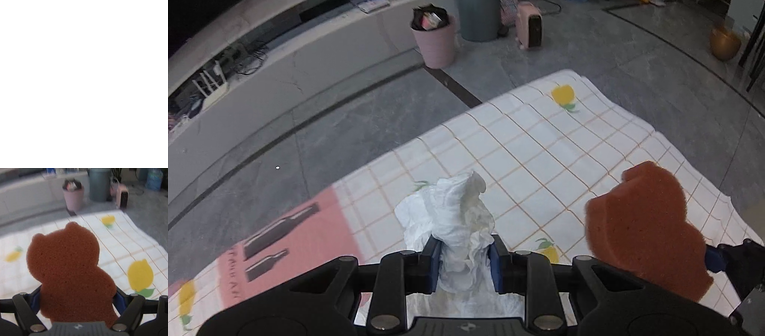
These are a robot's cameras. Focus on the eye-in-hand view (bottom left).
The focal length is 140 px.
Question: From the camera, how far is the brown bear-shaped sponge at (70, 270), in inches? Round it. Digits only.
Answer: 4

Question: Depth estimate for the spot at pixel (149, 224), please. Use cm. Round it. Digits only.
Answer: 119

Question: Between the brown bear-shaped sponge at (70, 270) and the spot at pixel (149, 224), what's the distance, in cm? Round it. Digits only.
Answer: 128

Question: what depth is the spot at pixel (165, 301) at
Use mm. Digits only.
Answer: 76

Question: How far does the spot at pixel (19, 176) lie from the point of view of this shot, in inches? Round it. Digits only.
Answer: 55

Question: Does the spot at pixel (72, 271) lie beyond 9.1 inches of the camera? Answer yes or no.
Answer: No

